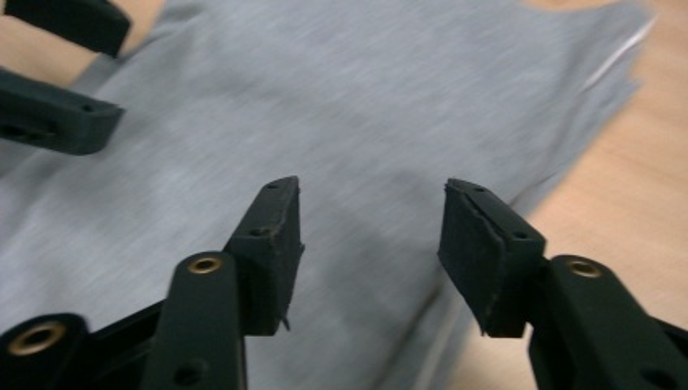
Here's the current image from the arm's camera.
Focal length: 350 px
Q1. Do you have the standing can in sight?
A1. no

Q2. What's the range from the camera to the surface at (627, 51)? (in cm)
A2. 18.4 cm

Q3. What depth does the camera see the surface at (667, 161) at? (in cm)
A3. 15.5 cm

